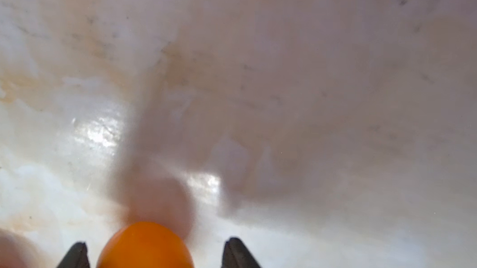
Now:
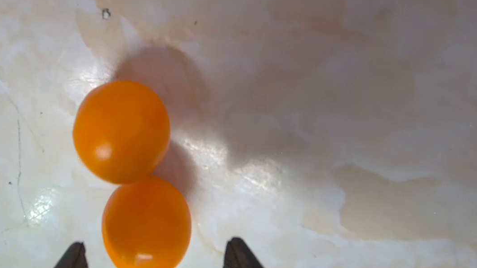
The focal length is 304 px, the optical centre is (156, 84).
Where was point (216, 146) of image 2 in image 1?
out of view
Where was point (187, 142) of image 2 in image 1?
out of view
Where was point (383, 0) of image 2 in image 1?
[163, 198]
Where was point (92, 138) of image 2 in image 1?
out of view
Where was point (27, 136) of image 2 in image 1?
out of view
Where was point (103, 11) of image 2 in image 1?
out of view
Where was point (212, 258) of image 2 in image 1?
out of view
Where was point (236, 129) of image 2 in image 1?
out of view
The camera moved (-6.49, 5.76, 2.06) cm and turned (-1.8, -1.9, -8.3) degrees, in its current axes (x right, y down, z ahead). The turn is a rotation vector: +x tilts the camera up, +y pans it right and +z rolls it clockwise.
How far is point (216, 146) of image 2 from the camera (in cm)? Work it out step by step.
Match in image 1: out of view, so can't triangulate
Depth ≈ 11.5 cm
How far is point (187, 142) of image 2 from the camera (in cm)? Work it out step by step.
Match in image 1: out of view, so can't triangulate
Depth ≈ 11.7 cm
